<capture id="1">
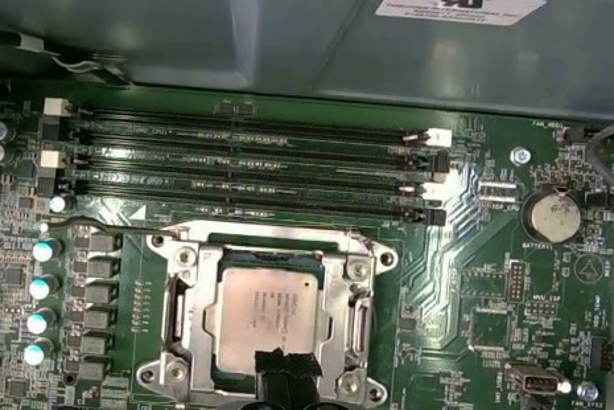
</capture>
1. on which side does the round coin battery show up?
right
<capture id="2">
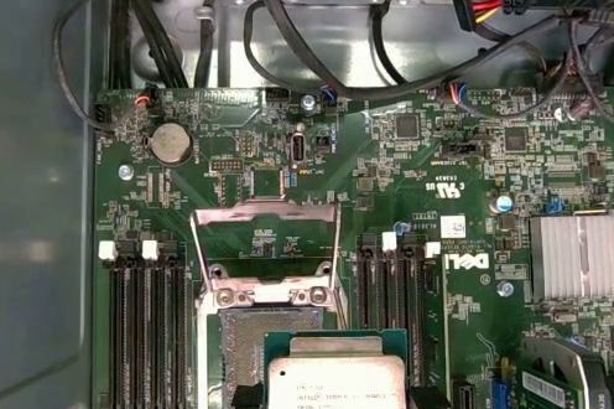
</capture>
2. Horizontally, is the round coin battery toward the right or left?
left
